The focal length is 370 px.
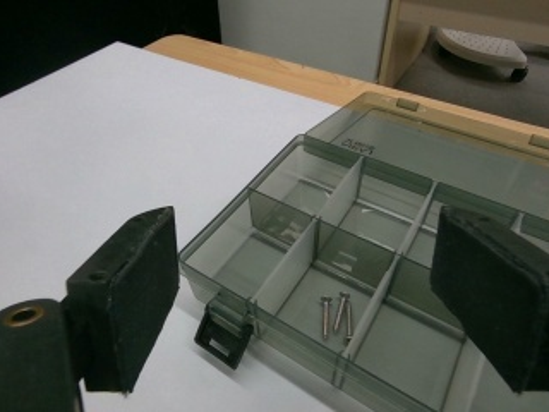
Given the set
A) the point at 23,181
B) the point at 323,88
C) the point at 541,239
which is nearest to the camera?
the point at 541,239

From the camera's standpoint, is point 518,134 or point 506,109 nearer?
point 518,134

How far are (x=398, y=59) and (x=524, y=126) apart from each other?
1.25 m

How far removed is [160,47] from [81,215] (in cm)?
32.8

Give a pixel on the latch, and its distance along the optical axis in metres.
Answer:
(220, 330), 0.189 metres

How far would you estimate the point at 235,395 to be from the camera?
0.18 meters

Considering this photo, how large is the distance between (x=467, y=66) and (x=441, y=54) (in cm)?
14.6

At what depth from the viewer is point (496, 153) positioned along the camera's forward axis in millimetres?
305

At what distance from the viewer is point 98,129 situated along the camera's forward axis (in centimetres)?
35.2

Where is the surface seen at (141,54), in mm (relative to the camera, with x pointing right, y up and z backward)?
(-165, 188, -460)

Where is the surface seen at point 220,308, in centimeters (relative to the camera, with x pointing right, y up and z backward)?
(-2.7, -5.1, -18.5)

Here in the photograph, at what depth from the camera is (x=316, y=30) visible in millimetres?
1402

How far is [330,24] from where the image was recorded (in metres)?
1.36

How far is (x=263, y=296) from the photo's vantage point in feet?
0.60

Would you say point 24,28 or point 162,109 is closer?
point 162,109

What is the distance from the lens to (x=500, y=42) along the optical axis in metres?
1.58

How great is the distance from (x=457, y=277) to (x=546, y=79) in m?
1.91

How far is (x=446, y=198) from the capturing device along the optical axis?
0.748 feet
